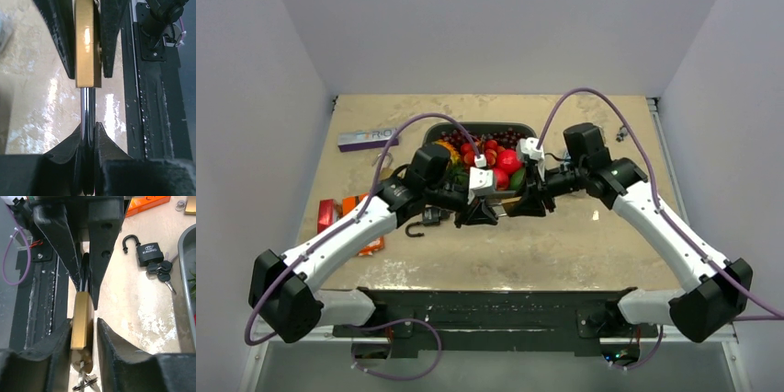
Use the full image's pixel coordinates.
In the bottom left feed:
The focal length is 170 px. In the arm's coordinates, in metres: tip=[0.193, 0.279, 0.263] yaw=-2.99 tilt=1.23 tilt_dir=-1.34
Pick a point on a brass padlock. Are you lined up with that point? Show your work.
Brass padlock: pixel (82, 320)
Where the gripper would land, going straight down: (84, 321)
Offset right in the picture: about 0.005 m
Offset up in the picture: about -0.006 m
Picture right, in the arm's axes = (cos(yaw), sin(yaw)) = (cos(-2.99), sin(-2.99)) = (-0.989, -0.151)
Picture up, in the arm's axes = (-sin(yaw), cos(yaw)) = (0.151, -0.989)
Move = offset right * picture right + offset up * picture up = 0.005 * (-0.989, -0.151) + (-0.006) * (0.151, -0.989) = (-0.006, 0.005) m
Target = tip + move = (0.193, 0.279) + (-0.006, 0.005) = (0.187, 0.284) m
Length of the move = sqrt((-0.006)^2 + 0.005^2) = 0.008 m
Lined up (within 0.02 m)? 0.008 < 0.02, so yes
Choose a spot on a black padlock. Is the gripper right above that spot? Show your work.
Black padlock: pixel (149, 254)
Where the gripper would land, going straight down: (84, 321)
Offset right in the picture: about 0.106 m
Offset up in the picture: about 0.207 m
Picture right, in the arm's axes = (cos(yaw), sin(yaw)) = (cos(-2.99), sin(-2.99)) = (-0.989, -0.151)
Picture up, in the arm's axes = (-sin(yaw), cos(yaw)) = (0.151, -0.989)
Move = offset right * picture right + offset up * picture up = 0.106 * (-0.989, -0.151) + 0.207 * (0.151, -0.989) = (-0.074, -0.221) m
Target = tip + move = (0.193, 0.279) + (-0.074, -0.221) = (0.119, 0.058) m
Length of the move = sqrt((-0.074)^2 + (-0.221)^2) = 0.233 m
Lined up (within 0.02 m)? 0.233 >= 0.02, so no
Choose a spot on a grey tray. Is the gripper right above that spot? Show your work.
Grey tray: pixel (191, 311)
Where the gripper would land, going straight down: (84, 321)
Offset right in the picture: about 0.156 m
Offset up in the picture: about 0.055 m
Picture right, in the arm's axes = (cos(yaw), sin(yaw)) = (cos(-2.99), sin(-2.99)) = (-0.989, -0.151)
Picture up, in the arm's axes = (-sin(yaw), cos(yaw)) = (0.151, -0.989)
Move = offset right * picture right + offset up * picture up = 0.156 * (-0.989, -0.151) + 0.055 * (0.151, -0.989) = (-0.146, -0.078) m
Target = tip + move = (0.193, 0.279) + (-0.146, -0.078) = (0.047, 0.201) m
Length of the move = sqrt((-0.146)^2 + (-0.078)^2) = 0.166 m
Lined up (within 0.02 m)? 0.166 >= 0.02, so no
